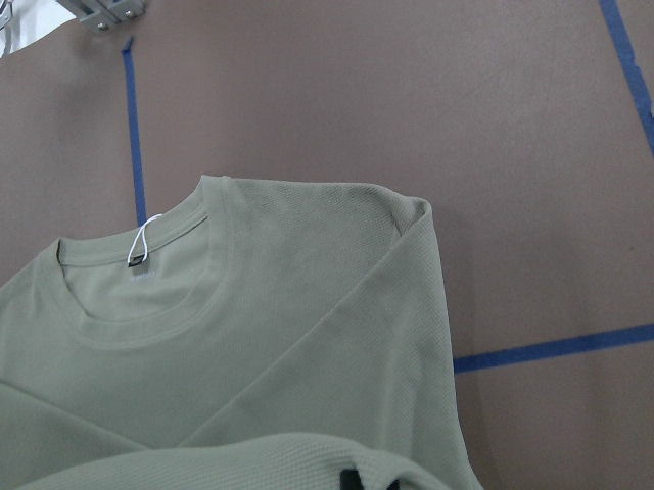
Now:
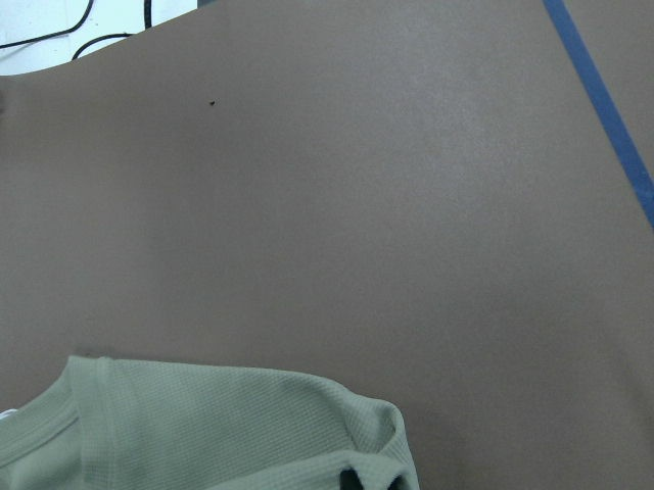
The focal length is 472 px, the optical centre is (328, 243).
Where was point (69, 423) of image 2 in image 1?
[201, 221]
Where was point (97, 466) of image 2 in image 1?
[220, 247]
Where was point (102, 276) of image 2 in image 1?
[222, 124]
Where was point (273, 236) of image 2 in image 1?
[347, 93]
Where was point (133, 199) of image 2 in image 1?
[244, 70]
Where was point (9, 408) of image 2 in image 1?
[156, 214]
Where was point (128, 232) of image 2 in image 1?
[240, 93]
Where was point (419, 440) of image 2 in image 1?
[443, 228]
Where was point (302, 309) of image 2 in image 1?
[366, 144]
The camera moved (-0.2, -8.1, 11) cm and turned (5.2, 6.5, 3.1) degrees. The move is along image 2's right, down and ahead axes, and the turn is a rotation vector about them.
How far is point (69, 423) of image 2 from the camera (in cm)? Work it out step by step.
Same point in image 1: (201, 221)
Lens distortion: small
Without the rotation = (201, 221) rotated by (-5.2, -6.5, -3.1) degrees = (142, 273)
Disparity in y = 273 − 423 = -150 px
Pixels from centre = 273 − 243 = 30 px
Depth = (focal length × move down − pixels from centre × move ahead) / disparity = (472 × (-8.1) − 30 × 11) / (-150) = (-3823.2 − 330) / (-150) = -4153.2 / (-150) = 27.7 cm
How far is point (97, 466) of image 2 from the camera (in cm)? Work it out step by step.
Same point in image 1: (220, 247)
Lens distortion: small
Without the rotation = (220, 247) rotated by (-5.2, -6.5, -3.1) degrees = (163, 298)
Disparity in y = 298 − 466 = -168 px
Pixels from centre = 298 − 243 = 55 px
Depth = (focal length × move down − pixels from centre × move ahead) / disparity = (472 × (-8.1) − 55 × 11) / (-168) = (-3823.2 − 605) / (-168) = -4428.2 / (-168) = 26.4 cm
